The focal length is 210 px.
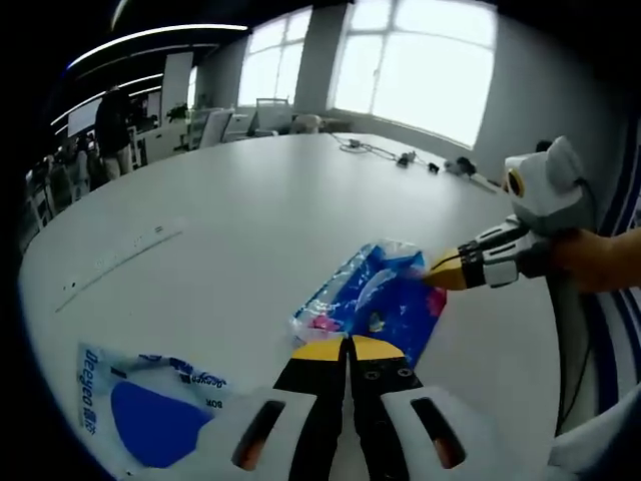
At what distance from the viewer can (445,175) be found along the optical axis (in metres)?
0.801

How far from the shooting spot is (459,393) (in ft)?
0.449

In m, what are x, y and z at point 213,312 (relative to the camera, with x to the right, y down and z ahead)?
(-0.122, 0.062, 0.170)

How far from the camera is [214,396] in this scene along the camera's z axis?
0.339ft

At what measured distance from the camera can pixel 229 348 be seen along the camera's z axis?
0.146 meters

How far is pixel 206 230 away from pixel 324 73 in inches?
106.95

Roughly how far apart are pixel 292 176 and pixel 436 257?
1.172 feet

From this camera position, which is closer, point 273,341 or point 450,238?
point 273,341

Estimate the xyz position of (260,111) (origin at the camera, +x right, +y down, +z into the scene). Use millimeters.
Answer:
(-760, -1272, 1597)

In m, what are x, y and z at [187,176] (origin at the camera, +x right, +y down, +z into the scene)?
(-0.392, -0.179, 0.415)

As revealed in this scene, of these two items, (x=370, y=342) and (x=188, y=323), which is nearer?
(x=370, y=342)

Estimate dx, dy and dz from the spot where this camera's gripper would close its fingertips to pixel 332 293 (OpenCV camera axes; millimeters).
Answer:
(-6, -11, 54)

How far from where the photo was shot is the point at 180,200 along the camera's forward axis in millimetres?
320

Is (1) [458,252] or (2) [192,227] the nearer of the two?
(1) [458,252]

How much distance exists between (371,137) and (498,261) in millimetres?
1441

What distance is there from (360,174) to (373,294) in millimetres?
455

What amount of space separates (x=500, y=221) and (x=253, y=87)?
13.524 ft

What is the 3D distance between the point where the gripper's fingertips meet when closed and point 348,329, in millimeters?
25

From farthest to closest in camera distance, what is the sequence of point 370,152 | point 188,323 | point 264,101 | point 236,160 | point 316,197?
point 264,101
point 370,152
point 236,160
point 316,197
point 188,323

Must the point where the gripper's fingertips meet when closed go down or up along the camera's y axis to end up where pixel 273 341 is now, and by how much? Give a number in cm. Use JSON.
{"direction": "down", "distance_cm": 3.0}

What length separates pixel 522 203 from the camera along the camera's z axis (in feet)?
0.463

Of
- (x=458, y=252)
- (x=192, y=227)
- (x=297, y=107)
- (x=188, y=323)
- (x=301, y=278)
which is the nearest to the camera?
(x=188, y=323)

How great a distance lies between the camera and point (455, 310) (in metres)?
0.220

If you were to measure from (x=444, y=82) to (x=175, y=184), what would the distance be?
221.7cm

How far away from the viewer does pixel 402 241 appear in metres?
0.320

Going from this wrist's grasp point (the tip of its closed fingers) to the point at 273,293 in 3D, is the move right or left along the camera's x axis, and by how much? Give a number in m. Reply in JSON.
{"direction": "left", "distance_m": 0.066}

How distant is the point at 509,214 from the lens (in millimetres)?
603
